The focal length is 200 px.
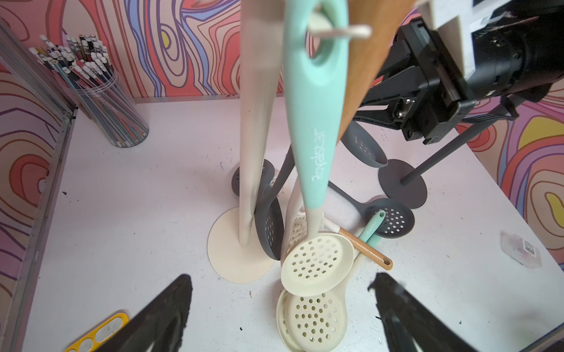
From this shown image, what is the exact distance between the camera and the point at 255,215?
246 mm

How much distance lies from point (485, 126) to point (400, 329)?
444 mm

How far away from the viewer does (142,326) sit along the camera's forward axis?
0.212 ft

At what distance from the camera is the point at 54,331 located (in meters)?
0.298

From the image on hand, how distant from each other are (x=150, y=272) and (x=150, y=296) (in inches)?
1.40

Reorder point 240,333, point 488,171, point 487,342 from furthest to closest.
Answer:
1. point 488,171
2. point 487,342
3. point 240,333

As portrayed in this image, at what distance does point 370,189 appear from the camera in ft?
1.705

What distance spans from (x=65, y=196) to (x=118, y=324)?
25.2cm

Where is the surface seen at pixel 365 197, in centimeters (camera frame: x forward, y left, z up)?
(50.5, -21.1, -5.2)

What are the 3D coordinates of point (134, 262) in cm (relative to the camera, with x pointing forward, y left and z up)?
(35.5, 26.1, -14.4)

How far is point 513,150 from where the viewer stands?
0.615 metres

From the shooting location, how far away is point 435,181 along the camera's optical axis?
57.1 centimetres

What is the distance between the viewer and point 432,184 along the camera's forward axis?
564mm

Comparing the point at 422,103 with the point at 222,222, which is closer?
the point at 422,103

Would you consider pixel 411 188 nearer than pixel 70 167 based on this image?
No

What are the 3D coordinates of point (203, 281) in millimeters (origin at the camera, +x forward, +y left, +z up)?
(361, 141, -178)

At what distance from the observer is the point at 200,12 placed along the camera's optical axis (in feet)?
1.390

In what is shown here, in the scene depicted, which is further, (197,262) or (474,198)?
(474,198)

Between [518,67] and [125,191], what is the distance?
0.585 m

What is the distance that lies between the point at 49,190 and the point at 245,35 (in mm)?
565

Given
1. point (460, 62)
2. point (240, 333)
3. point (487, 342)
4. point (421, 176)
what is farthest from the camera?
point (421, 176)

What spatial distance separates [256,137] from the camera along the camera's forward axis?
0.130 m

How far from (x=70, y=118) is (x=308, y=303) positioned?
656mm
